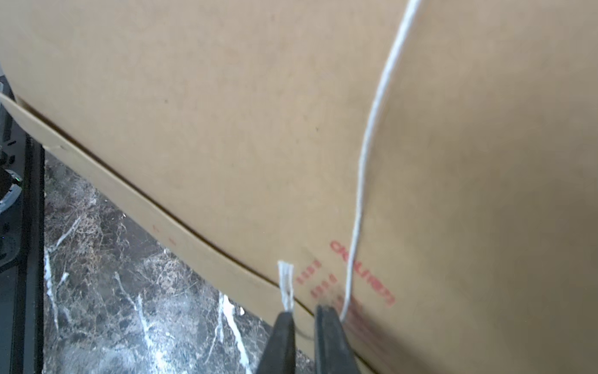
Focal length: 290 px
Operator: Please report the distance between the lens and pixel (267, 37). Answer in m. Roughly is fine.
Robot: Roughly 0.06 m
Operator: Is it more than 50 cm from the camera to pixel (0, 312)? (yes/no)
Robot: No
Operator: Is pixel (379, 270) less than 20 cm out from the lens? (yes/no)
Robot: Yes
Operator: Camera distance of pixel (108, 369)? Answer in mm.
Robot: Roughly 259 mm
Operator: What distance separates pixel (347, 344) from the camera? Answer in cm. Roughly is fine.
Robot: Roughly 8 cm
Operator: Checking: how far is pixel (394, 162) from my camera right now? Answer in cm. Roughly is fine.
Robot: Roughly 6 cm
